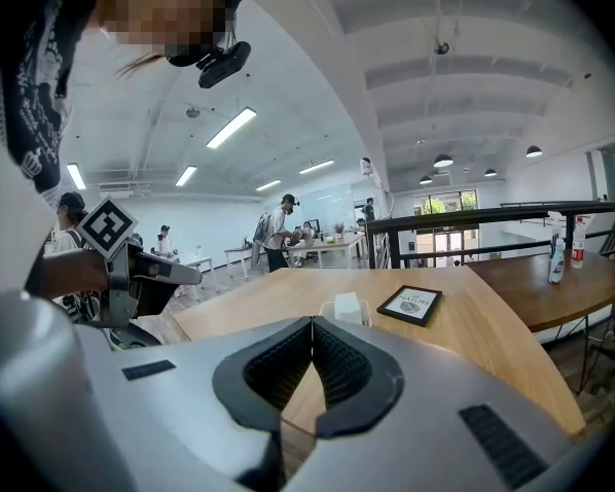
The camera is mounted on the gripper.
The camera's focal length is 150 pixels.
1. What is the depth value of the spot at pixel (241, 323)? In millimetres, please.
485 millimetres
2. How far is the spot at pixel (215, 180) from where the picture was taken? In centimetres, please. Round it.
521 centimetres
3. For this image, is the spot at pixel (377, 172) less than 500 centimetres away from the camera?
Yes
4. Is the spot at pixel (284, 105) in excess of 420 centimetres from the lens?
No
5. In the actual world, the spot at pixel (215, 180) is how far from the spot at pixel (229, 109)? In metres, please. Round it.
3.45 metres
